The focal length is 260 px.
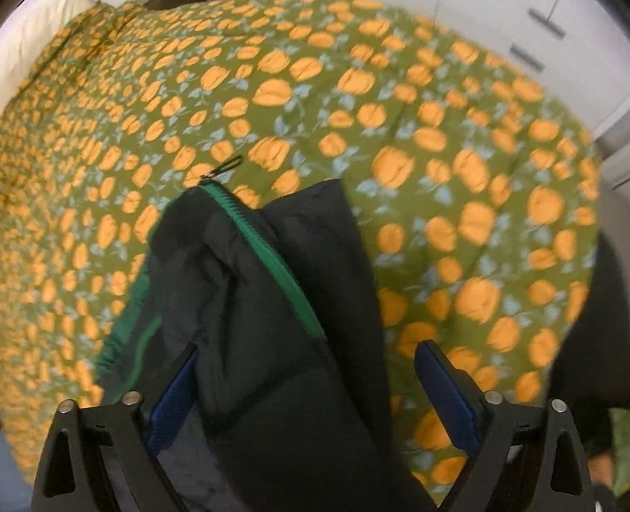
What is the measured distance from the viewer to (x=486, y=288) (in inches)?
7.63

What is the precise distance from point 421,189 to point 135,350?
333 mm

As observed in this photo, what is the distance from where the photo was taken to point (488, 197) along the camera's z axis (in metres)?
0.223

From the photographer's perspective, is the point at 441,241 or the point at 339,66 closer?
the point at 441,241

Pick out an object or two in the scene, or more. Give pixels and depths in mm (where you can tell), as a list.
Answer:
- bed cover (463, 166): 236 mm
- black puffer jacket (271, 320)

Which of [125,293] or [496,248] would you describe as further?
[125,293]

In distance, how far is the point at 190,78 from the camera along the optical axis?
0.313 metres

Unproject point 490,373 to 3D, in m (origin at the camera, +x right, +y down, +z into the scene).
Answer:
(0.152, 0.099, 0.173)

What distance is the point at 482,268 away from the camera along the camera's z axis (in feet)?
0.664

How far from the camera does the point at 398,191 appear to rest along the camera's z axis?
0.778 feet

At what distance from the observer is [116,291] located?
261mm

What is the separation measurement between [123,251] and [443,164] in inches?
15.28

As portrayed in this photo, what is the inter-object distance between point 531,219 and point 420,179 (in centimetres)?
13.5

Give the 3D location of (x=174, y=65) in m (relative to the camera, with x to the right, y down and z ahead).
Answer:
(-0.248, -0.344, 0.329)

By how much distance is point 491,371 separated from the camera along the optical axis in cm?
17.4

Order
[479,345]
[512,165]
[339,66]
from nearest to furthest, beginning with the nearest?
[479,345] < [512,165] < [339,66]

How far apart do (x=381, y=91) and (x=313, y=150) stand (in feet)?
0.387

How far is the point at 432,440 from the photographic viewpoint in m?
0.169
